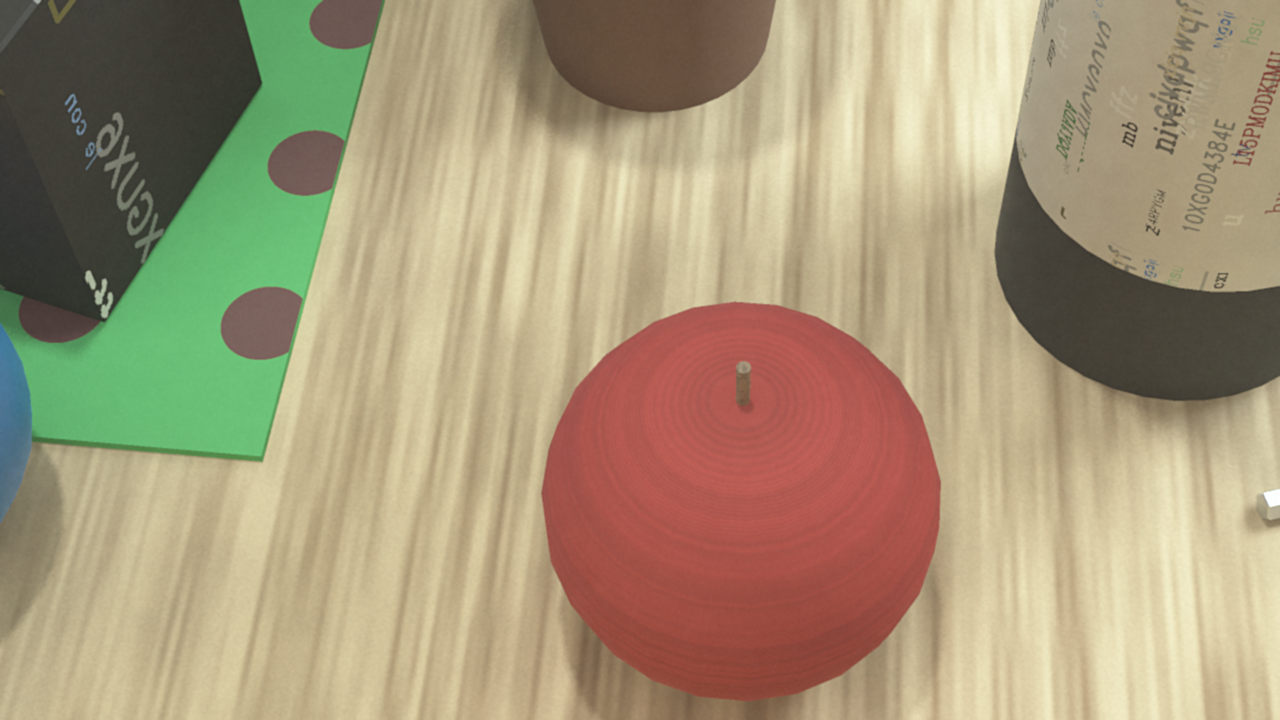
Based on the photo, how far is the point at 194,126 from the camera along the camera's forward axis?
0.453 m

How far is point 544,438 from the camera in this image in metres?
0.423

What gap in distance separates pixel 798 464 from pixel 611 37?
149 mm

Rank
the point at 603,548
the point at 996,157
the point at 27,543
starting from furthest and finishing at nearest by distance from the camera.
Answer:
the point at 996,157 > the point at 27,543 > the point at 603,548

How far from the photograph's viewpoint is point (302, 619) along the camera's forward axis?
0.400 m

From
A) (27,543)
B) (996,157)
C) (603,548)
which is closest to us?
(603,548)

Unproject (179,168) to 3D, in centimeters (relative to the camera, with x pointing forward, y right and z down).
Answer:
(45.2, -10.6, -4.4)

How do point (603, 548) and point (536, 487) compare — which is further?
point (536, 487)

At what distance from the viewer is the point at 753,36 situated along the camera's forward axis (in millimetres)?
466

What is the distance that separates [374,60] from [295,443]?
11.2 centimetres

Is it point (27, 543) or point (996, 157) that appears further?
point (996, 157)

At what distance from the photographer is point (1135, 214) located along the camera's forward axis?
38.0 centimetres

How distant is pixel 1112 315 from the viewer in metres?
0.407

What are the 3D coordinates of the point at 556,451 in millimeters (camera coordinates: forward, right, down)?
(362, -15, 17)

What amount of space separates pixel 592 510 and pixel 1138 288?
0.415 ft

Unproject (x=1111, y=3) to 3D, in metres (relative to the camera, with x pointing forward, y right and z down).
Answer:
(0.348, 0.084, -0.063)

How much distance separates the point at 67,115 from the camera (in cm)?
40.1

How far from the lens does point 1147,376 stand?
0.418 m

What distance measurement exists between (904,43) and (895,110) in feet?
0.073

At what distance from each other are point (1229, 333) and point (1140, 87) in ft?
0.234

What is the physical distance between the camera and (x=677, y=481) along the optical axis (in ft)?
1.112

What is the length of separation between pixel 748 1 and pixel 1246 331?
13.4 centimetres
